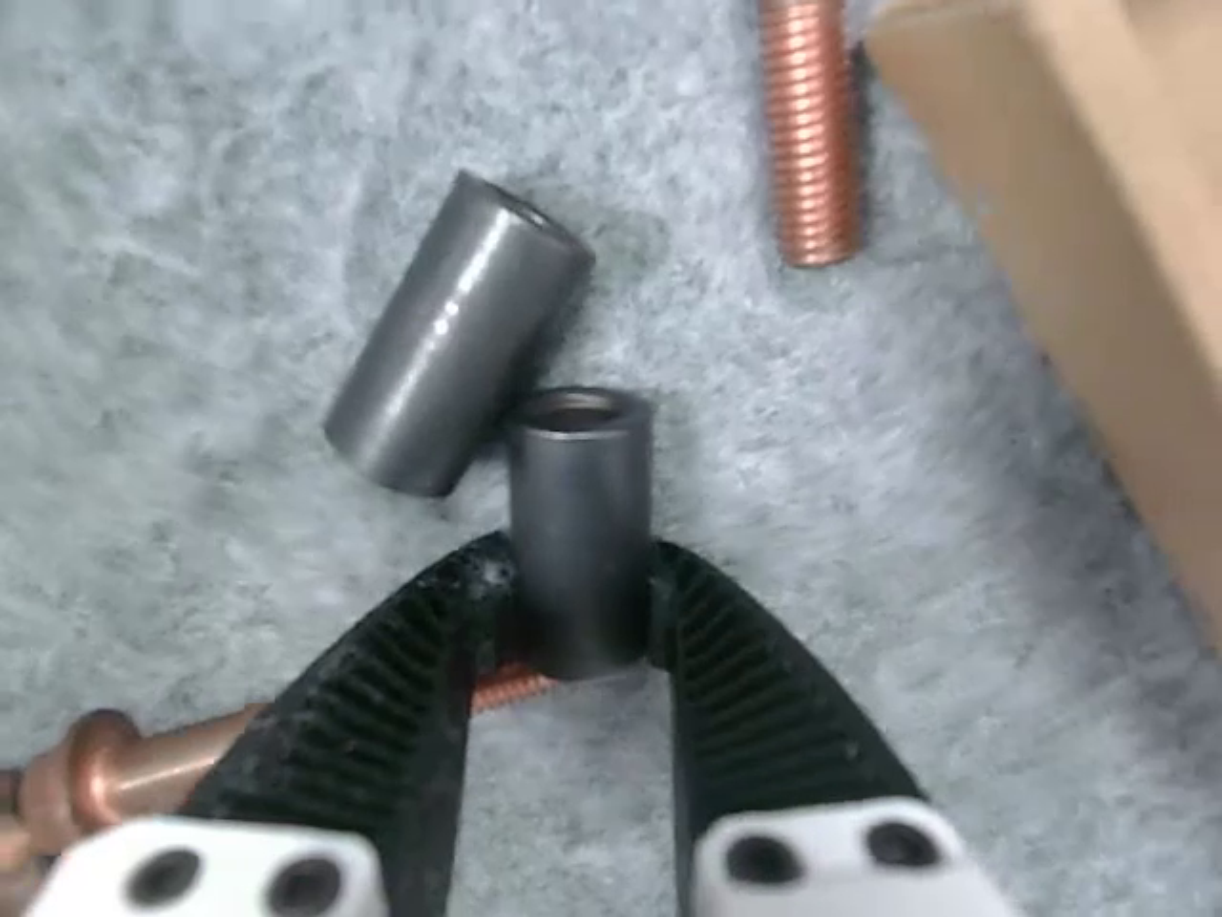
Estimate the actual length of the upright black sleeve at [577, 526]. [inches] 1.4 in
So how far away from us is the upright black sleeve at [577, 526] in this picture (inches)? 3.9 in
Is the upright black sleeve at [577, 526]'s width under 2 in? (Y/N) Y
